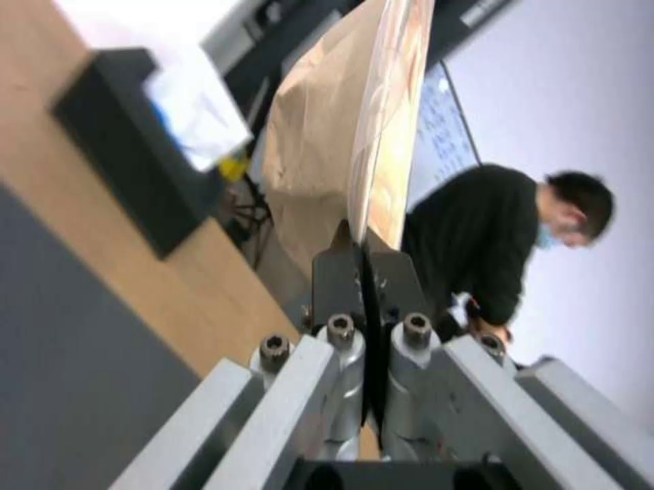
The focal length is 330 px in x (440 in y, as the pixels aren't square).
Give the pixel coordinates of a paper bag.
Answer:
[320, 135]

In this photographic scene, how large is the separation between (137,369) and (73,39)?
410mm

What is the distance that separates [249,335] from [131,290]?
0.750 feet

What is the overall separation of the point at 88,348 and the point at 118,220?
5.94 inches

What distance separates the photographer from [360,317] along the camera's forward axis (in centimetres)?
10.5

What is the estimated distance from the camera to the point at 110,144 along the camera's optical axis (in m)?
0.415

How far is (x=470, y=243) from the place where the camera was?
1.063 m

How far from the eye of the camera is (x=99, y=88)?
0.393 meters

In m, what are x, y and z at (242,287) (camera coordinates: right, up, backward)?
(-0.162, -0.060, -0.646)

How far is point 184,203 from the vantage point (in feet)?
1.461

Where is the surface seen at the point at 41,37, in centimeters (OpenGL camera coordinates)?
(-39.5, 21.8, -45.6)

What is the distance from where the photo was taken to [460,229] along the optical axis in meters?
1.082

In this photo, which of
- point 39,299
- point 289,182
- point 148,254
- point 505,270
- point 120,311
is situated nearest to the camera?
point 289,182

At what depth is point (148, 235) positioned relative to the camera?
45.8 cm

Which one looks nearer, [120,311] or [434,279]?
[120,311]

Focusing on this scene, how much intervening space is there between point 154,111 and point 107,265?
0.168 metres

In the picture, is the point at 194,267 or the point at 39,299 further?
the point at 194,267

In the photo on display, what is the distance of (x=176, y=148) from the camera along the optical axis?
18.24 inches
